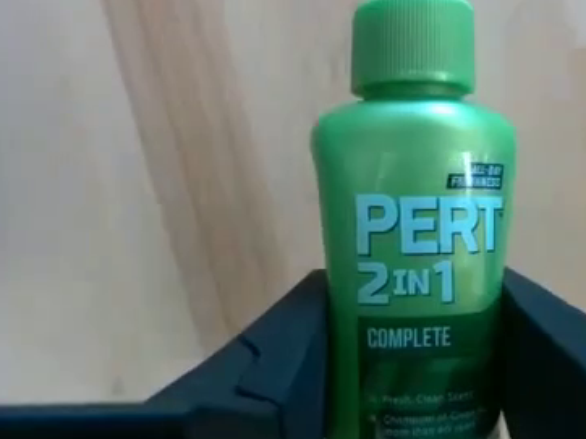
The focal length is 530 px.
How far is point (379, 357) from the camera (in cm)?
8.3
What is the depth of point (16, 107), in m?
0.143
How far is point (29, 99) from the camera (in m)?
0.143
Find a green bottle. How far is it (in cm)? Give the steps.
Position in the image: (411, 146)
Edges: (324, 247), (505, 247)
Span in the image = 505 − 324 = 181 px
True span ≈ 3.0 cm
Depth = focal length × true span ÷ span in the image = 530 × 3.0 ÷ 181 = 8.8 cm
